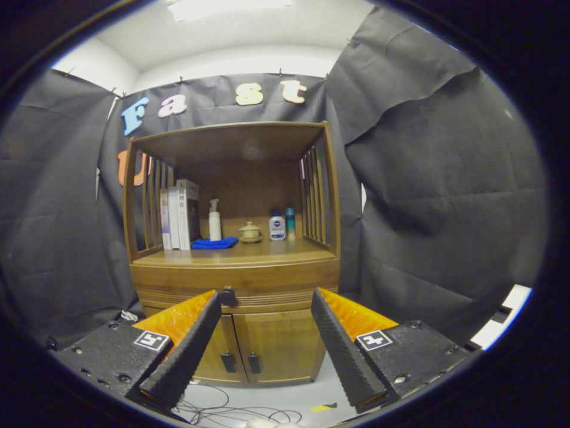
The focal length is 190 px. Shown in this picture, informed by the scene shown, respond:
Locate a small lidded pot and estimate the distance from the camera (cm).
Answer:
(250,232), 67.8 cm

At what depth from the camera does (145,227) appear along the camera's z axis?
18.29 inches

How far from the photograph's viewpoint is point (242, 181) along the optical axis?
748 millimetres

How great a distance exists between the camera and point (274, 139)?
52.9 centimetres

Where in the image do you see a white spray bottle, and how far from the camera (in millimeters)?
(215, 220), 690 millimeters

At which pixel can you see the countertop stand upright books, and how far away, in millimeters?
(179, 215), 565 millimeters

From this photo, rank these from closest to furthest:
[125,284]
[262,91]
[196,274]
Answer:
[196,274] < [125,284] < [262,91]

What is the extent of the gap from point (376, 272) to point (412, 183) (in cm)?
54.7

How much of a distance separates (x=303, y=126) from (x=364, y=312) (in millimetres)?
483

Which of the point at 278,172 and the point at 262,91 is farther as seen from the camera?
the point at 262,91

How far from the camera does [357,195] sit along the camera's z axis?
1.088m

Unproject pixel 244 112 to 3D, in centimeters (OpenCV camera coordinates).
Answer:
(-25.2, -78.4, 109.4)

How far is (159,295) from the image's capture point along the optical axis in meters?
0.368

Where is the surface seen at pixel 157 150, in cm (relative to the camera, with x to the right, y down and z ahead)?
(-39.2, -23.2, 46.8)

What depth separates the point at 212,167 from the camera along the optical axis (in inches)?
28.64

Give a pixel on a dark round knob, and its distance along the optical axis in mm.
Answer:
(227, 295), 383 mm

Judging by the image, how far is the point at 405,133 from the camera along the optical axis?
23.91 inches

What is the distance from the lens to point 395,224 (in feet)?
2.624

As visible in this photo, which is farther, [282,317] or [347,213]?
[347,213]

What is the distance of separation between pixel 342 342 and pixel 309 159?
611 millimetres

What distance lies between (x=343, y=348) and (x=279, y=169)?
29.89 inches
